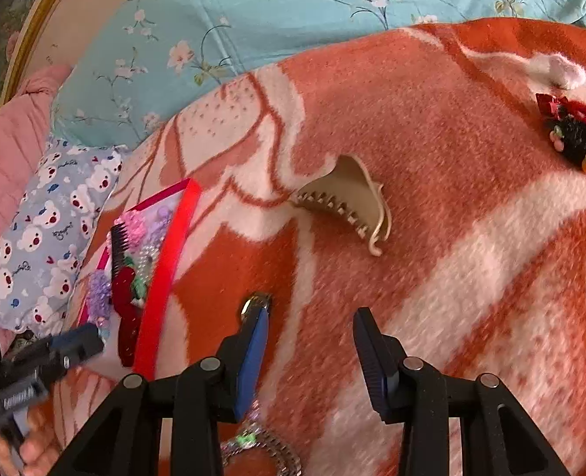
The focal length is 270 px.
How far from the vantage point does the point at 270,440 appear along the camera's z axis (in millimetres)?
142

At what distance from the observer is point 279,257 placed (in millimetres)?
263

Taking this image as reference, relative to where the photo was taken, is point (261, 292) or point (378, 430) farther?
point (261, 292)

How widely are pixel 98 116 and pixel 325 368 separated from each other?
2.442 feet

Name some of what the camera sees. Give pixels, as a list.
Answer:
- bear-print pillow [53, 242]
- watch [253, 302]
- teal floral pillow [301, 6]
- white pompom [562, 72]
- chain [283, 450]

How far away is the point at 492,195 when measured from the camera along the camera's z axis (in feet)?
0.503

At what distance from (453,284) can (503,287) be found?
1.31 inches

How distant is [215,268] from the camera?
283mm

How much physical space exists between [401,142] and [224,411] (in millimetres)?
255

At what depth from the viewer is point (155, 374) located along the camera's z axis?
0.232 metres

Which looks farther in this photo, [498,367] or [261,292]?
[261,292]

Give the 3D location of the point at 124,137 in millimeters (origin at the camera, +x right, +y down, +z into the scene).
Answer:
(-442, -263, 563)

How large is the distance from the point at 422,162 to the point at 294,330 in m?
0.178

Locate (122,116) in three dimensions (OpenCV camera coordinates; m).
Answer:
(-0.417, -0.296, 0.504)

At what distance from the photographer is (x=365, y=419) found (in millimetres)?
120

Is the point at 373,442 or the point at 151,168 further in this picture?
the point at 151,168

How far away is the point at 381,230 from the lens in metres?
0.190

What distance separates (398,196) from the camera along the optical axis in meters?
0.205
